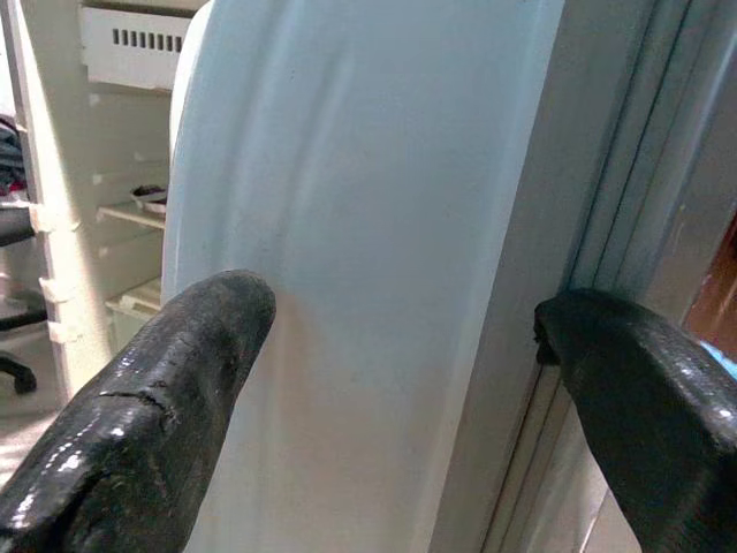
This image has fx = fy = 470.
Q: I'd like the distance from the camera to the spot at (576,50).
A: 8.7 centimetres
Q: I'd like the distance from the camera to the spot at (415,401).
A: 12.1 centimetres
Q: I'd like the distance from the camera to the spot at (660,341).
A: 7.2 centimetres
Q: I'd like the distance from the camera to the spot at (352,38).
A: 10.0 centimetres
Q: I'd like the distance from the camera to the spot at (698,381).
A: 6.4 centimetres
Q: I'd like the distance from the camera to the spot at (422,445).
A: 12.5 centimetres
